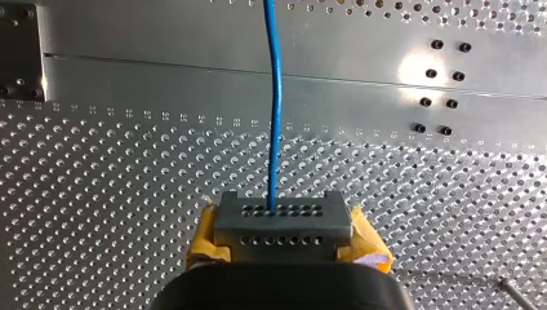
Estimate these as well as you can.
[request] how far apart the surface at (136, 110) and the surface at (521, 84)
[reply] Approx. 16.8 inches.
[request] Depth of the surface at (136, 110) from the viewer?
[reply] Approx. 17.1 inches.
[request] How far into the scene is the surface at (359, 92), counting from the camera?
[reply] Approx. 16.9 inches.
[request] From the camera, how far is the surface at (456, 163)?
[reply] Approx. 17.9 inches.
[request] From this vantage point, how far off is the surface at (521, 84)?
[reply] Approx. 16.8 inches.
